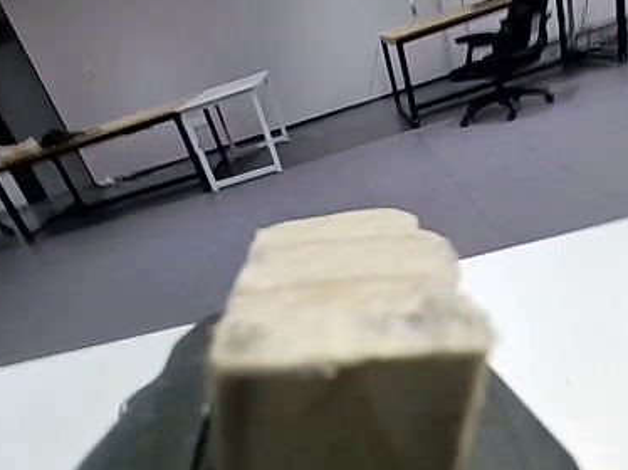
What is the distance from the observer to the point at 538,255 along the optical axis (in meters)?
0.423

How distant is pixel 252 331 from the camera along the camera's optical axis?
0.061 metres

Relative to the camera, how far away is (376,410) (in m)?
0.056

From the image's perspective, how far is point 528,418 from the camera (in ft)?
0.231

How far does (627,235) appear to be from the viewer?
40.0 centimetres

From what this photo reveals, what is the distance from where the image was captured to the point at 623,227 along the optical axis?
411mm

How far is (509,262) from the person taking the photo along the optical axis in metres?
0.428

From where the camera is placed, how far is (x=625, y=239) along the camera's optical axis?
1.303 ft

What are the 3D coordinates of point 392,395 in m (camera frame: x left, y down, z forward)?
(-0.009, 0.018, 0.056)

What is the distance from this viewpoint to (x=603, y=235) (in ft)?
1.353
